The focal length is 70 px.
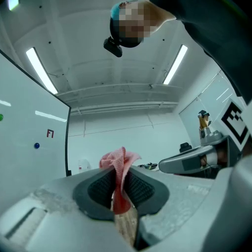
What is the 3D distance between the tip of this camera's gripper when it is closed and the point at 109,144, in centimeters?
225.7

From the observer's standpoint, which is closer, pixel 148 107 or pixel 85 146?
pixel 85 146

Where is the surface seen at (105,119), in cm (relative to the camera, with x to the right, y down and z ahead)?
(-73.5, -22.6, 260.8)

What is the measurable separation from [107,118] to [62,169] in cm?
235.8

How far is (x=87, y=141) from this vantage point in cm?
213.9

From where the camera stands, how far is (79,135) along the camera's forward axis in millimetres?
2164

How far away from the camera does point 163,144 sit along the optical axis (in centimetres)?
259.6

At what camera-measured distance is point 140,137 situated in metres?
2.53

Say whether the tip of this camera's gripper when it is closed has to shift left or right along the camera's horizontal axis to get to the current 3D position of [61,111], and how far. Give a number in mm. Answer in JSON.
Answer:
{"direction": "left", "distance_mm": 561}

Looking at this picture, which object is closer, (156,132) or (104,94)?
(104,94)

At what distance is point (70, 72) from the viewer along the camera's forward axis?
1.66 meters

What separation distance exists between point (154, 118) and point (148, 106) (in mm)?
613

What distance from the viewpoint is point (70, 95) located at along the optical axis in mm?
2272

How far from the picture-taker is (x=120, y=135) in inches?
96.06

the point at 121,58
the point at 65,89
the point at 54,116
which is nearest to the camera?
the point at 54,116

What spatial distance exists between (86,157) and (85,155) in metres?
0.08

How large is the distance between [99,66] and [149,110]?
8.282 feet

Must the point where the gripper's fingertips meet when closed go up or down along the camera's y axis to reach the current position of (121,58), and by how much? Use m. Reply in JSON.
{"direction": "up", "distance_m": 2.060}

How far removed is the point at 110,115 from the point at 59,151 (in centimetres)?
240.7

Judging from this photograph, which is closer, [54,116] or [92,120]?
[54,116]

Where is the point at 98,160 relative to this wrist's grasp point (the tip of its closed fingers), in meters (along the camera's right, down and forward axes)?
(-0.792, 0.970, 1.844)

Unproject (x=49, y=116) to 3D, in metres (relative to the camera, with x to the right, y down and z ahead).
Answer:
(-0.559, -0.077, 0.376)

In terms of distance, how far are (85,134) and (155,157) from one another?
247.6 cm

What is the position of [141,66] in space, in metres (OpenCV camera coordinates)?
(0.573, -2.005, 2.154)

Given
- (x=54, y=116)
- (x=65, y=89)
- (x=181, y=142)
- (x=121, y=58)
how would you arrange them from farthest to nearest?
(x=181, y=142), (x=65, y=89), (x=121, y=58), (x=54, y=116)

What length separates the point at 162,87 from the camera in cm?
295.6

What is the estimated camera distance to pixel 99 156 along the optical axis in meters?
2.01
